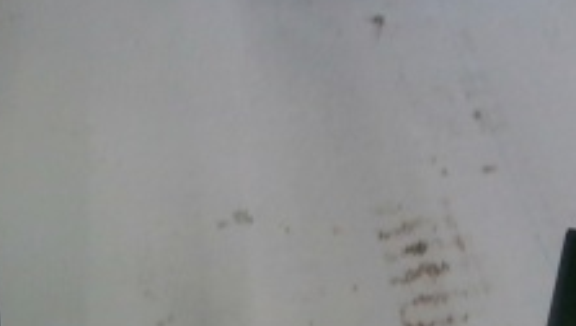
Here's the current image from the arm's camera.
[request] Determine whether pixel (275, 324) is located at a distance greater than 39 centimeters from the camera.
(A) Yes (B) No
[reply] (B)
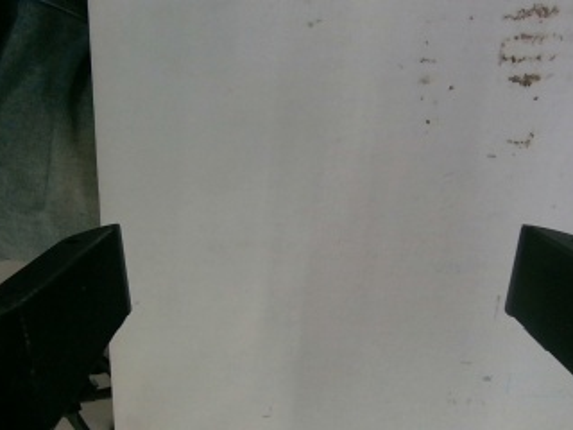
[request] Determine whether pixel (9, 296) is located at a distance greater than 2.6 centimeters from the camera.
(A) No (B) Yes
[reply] (B)
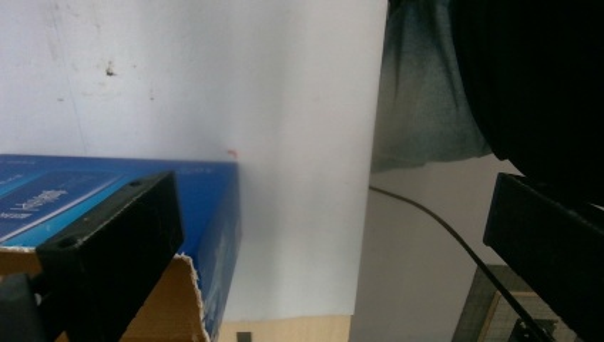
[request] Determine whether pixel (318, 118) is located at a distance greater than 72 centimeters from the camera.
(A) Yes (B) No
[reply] (B)
